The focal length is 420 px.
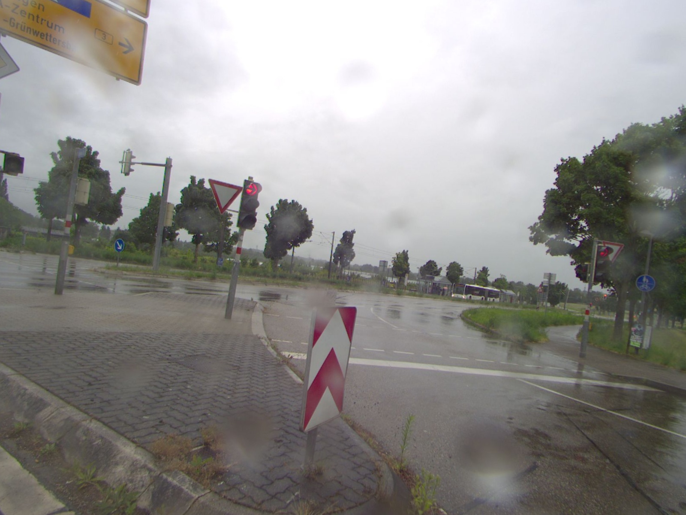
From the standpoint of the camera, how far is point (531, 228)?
2122 cm

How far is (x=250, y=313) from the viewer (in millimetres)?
12043

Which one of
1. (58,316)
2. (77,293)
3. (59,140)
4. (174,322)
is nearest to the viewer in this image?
(58,316)

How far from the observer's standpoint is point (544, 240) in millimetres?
20400

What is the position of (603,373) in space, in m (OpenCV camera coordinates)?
(6.92, 2.95, 10.97)

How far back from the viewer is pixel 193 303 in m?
12.3

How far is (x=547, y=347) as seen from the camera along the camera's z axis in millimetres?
14553

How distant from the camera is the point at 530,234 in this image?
69.4 feet

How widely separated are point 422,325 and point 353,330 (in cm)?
505

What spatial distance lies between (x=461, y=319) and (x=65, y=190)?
32.8 meters

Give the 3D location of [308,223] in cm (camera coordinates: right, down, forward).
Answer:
(-407, -395, 5115)

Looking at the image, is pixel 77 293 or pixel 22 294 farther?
pixel 77 293

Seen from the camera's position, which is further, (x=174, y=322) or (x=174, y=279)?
(x=174, y=279)

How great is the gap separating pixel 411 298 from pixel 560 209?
19.9 meters

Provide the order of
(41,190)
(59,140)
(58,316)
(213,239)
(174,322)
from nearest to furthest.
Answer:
(58,316), (174,322), (41,190), (59,140), (213,239)

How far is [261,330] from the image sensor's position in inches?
378

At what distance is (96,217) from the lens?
126 feet

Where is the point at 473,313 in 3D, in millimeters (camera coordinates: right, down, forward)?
(7296, 3031, 23315)

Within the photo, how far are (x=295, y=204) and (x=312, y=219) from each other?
2658mm

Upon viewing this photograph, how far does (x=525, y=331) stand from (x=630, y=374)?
4869mm

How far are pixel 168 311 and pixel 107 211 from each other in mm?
33463

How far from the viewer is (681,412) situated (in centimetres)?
732
